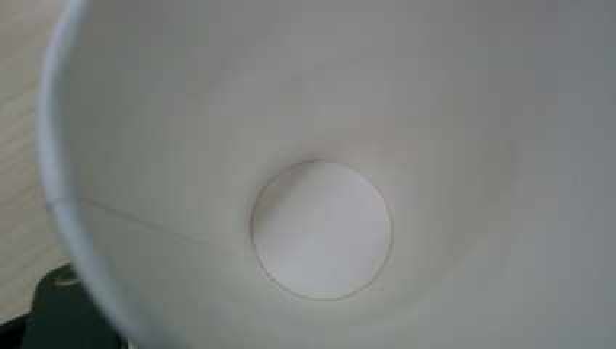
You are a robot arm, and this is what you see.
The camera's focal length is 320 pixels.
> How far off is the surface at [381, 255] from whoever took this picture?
11.9 cm
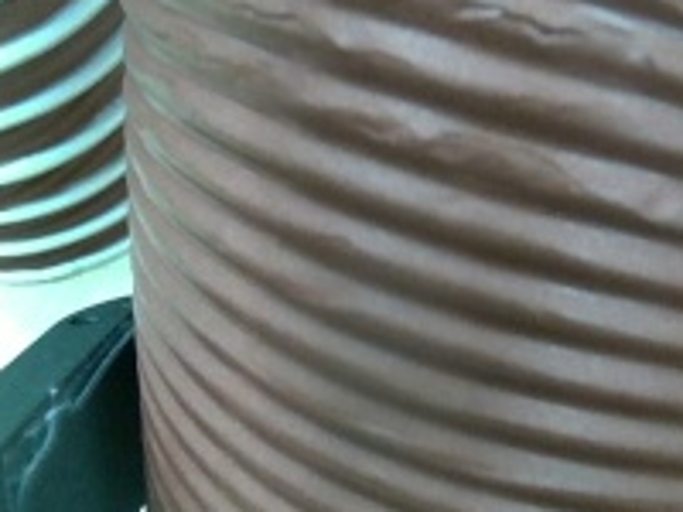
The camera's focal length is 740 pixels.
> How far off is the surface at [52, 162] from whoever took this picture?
16.4 cm
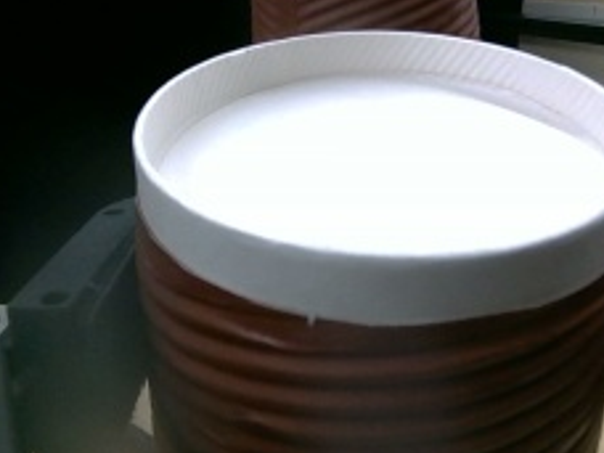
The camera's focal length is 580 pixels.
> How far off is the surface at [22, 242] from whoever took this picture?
134.7 cm
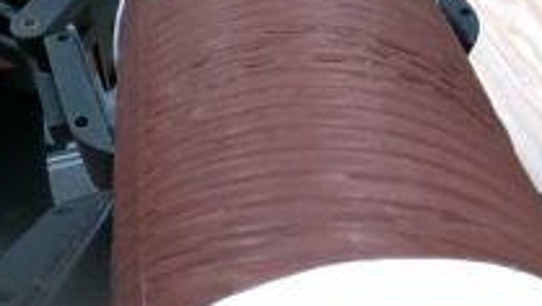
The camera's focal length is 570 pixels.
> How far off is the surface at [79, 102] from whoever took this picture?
13.1 cm
